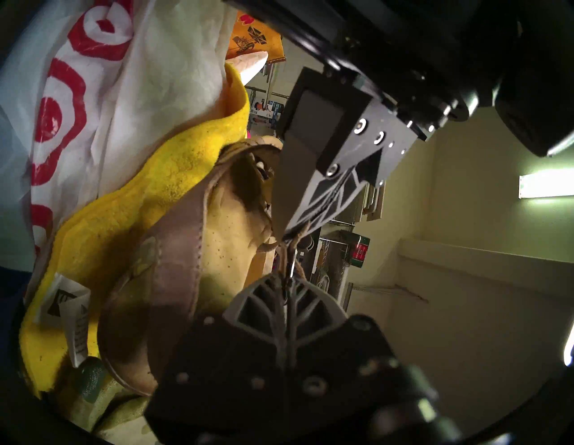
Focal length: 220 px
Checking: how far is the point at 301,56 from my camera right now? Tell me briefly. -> Estimated at 2.71 metres.
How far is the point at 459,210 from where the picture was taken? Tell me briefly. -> Somewhere near 2.32 metres.
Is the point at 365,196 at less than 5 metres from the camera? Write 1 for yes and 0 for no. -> 1
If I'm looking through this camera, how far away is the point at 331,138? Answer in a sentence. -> I'd say 0.08 metres.
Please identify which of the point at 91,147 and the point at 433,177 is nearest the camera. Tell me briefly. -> the point at 91,147
